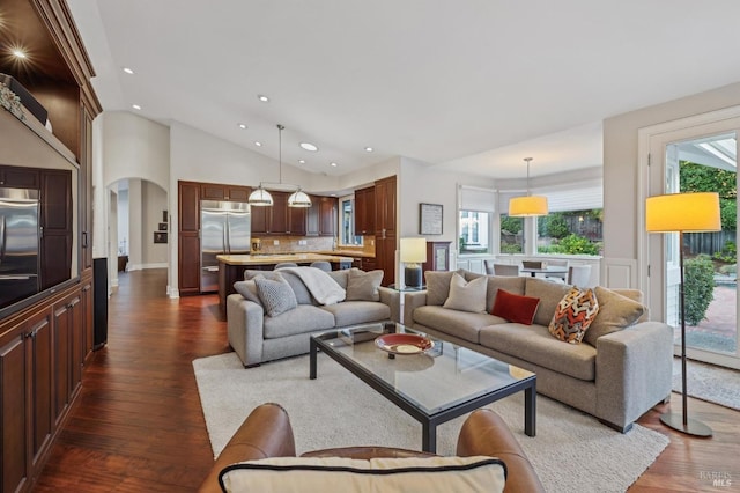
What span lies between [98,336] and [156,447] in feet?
7.81

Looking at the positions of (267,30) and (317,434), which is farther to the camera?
(267,30)

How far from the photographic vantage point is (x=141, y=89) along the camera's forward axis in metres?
5.58

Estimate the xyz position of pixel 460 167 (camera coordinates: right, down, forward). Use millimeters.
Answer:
(1715, -1497, 6512)

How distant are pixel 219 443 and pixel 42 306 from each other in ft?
3.98

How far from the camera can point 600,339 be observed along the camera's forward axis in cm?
222

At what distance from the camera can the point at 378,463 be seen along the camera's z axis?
622 millimetres

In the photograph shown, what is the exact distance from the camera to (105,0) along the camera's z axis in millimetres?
3479

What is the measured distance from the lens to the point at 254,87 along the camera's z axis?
4.61m

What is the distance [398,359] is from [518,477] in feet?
5.31

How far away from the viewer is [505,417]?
2295mm

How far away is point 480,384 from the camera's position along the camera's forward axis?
1997 mm

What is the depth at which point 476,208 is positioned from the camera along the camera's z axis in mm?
7375

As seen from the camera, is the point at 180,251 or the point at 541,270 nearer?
the point at 541,270

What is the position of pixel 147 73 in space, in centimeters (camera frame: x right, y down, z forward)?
(-319, -248, 495)

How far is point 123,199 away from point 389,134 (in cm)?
1109

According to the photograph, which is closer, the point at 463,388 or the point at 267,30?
the point at 463,388

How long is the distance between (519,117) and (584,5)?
169 centimetres

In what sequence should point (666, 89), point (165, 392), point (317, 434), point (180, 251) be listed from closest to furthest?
point (317, 434), point (165, 392), point (666, 89), point (180, 251)

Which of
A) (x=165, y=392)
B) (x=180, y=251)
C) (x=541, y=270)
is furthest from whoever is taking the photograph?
(x=180, y=251)

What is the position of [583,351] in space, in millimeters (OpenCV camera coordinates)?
(1463, 718, 2363)

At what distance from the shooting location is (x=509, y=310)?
322 cm

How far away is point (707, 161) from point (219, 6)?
4872 millimetres
